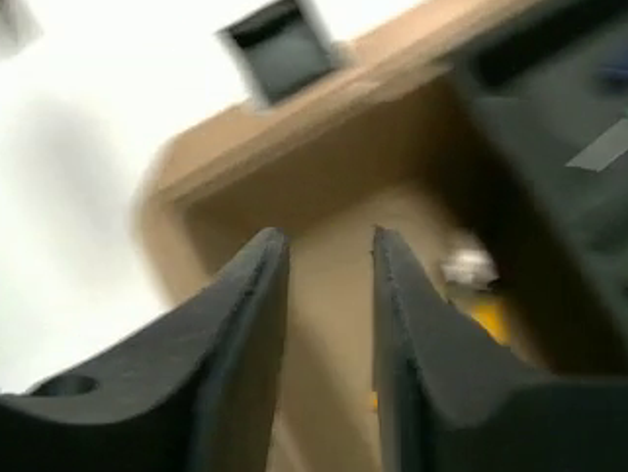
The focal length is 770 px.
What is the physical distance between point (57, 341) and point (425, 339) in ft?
1.551

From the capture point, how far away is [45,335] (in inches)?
20.73

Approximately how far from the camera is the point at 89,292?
526 mm

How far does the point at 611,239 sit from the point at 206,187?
0.603 feet

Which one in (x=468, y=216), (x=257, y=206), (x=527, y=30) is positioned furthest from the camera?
(x=468, y=216)

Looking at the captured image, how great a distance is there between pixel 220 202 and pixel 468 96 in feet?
0.410

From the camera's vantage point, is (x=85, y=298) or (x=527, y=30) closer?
(x=527, y=30)

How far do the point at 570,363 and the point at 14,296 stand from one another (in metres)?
0.364

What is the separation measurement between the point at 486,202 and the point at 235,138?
20.1cm

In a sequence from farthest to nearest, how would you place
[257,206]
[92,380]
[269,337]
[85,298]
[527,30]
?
[85,298]
[257,206]
[527,30]
[269,337]
[92,380]

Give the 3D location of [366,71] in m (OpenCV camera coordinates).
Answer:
(0.023, -0.073, 0.334)

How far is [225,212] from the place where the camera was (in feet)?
1.237

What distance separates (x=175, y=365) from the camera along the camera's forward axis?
84 millimetres

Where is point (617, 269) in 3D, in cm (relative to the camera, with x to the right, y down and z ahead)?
(13.8, 1.5, 34.3)

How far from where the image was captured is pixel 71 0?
565mm

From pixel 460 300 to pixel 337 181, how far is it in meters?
0.117

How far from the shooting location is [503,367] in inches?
3.26

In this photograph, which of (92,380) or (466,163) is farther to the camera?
(466,163)

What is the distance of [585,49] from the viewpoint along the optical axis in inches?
14.28

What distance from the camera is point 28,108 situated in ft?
1.827

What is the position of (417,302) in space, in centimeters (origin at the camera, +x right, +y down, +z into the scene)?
(1.4, 0.9, 10.5)

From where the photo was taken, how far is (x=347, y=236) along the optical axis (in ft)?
1.626

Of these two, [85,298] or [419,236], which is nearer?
[419,236]
